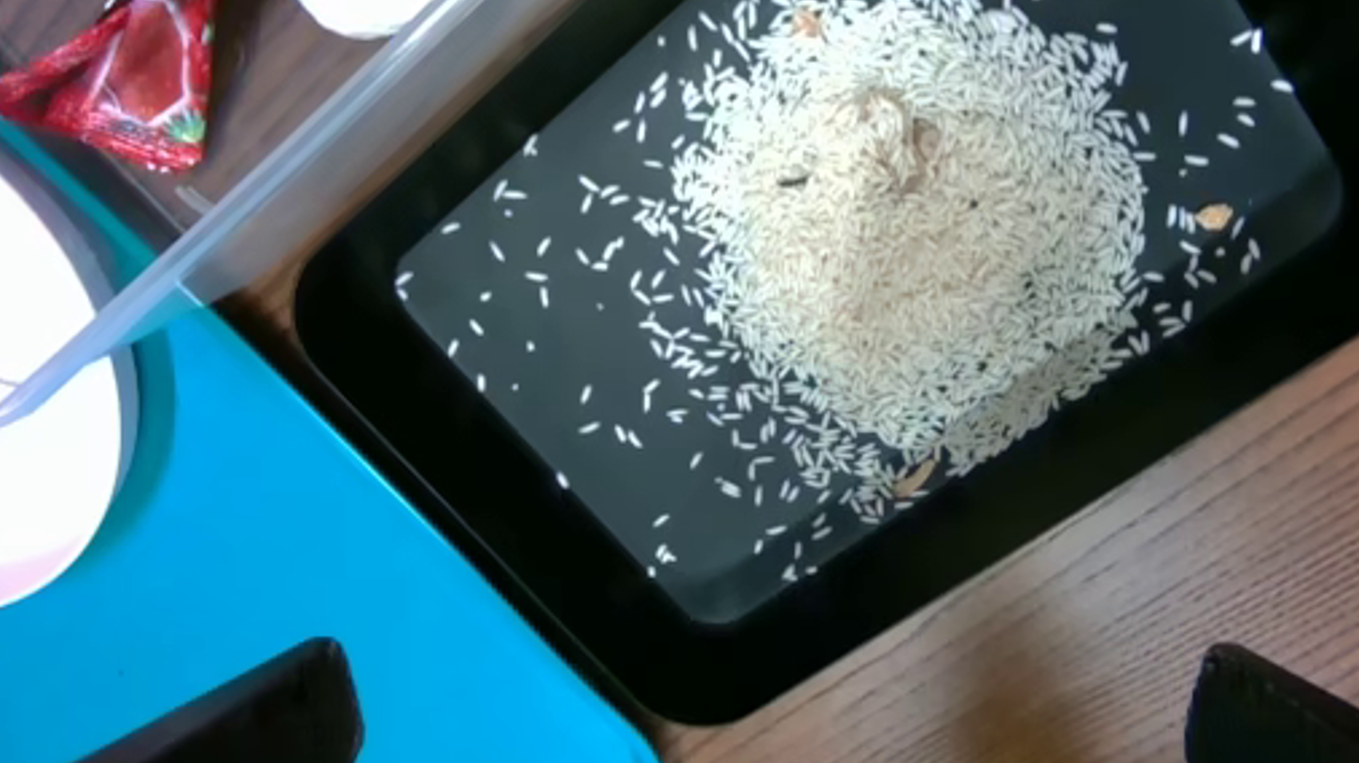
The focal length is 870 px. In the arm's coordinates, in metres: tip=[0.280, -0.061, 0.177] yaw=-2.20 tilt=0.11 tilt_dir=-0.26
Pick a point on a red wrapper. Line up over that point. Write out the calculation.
Red wrapper: at (116, 90)
Going straight down, the gripper lands at: (796, 293)
Gap right in the picture ≈ -0.198 m
Gap up in the picture ≈ 0.059 m
Picture right, in the arm's axes = (cos(yaw), sin(yaw)) = (cos(-2.20), sin(-2.20)) = (-0.589, -0.808)
Picture up, in the arm's axes = (-sin(yaw), cos(yaw)) = (0.808, -0.589)
Move = gap right × picture right + gap up × picture up = -0.198 × (-0.589, -0.808) + 0.059 × (0.808, -0.589) = (0.164, 0.125) m
Target = tip + move = (0.280, -0.061) + (0.164, 0.125) = (0.444, 0.064) m
Distance to move = √(0.164² + 0.125²) = 0.206 m
Lined up already (within 0.02 m)? 0.206 ≥ 0.02, so no
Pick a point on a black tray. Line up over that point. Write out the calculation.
Black tray: at (1352, 194)
Going straight down, the gripper lands at: (796, 293)
Gap right in the picture ≈ 0.160 m
Gap up in the picture ≈ 0.032 m
Picture right, in the arm's axes = (cos(yaw), sin(yaw)) = (cos(-2.20), sin(-2.20)) = (-0.589, -0.808)
Picture up, in the arm's axes = (-sin(yaw), cos(yaw)) = (0.808, -0.589)
Move = gap right × picture right + gap up × picture up = 0.160 × (-0.589, -0.808) + 0.032 × (0.808, -0.589) = (-0.068, -0.148) m
Target = tip + move = (0.280, -0.061) + (-0.068, -0.148) = (0.212, -0.209) m
Distance to move = √((-0.068)² + (-0.148)²) = 0.163 m
Lined up already (within 0.02 m)? 0.163 ≥ 0.02, so no
